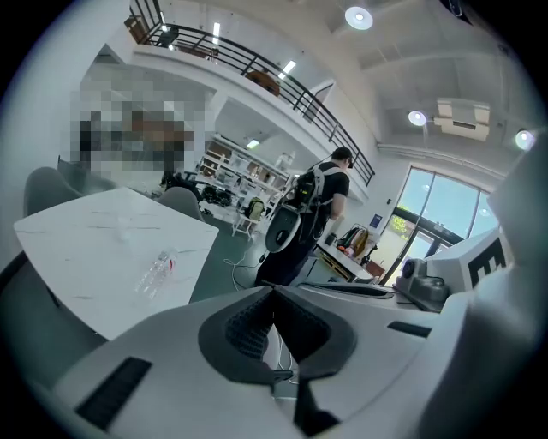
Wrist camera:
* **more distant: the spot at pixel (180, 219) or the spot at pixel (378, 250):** The spot at pixel (378, 250)
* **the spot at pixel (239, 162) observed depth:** 2.56 metres
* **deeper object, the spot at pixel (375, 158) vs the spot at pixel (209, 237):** The spot at pixel (375, 158)
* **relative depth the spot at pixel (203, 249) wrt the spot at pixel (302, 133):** -2.08 metres
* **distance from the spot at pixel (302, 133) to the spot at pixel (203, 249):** 3.16 metres
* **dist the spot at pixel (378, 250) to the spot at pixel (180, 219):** 4.95 metres
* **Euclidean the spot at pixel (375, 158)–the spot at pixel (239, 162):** 5.02 metres
